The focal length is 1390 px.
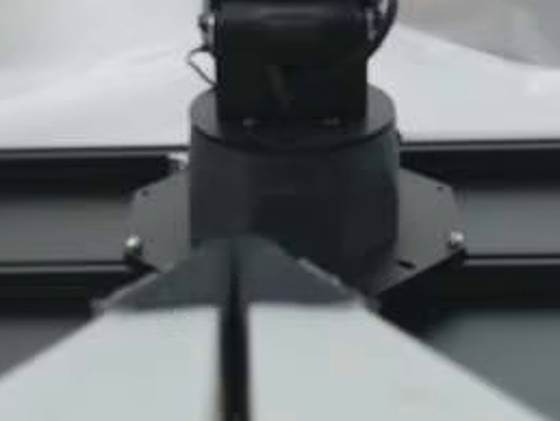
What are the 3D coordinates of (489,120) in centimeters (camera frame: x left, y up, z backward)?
(-16.1, 6.9, -107.9)

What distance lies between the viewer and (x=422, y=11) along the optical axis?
4.027 ft

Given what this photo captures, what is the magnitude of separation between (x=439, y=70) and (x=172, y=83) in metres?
0.23

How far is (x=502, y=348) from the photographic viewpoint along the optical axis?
2.465 ft

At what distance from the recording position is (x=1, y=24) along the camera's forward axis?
1.15 meters

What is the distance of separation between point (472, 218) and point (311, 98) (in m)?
0.24

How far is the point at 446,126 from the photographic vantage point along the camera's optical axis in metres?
1.06

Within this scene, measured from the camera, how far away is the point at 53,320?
78.2 centimetres

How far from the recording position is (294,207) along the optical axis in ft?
2.31

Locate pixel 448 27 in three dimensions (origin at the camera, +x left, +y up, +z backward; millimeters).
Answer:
(-146, 159, -1224)

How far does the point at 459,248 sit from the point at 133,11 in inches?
19.34

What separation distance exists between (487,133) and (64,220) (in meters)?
0.34

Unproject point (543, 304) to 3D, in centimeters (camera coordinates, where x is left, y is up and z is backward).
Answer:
(-15.0, -5.4, -79.5)

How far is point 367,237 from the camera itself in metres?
0.74

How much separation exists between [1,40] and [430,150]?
39.7 cm

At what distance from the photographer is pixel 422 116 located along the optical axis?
3.552 ft

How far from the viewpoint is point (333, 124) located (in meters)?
0.71
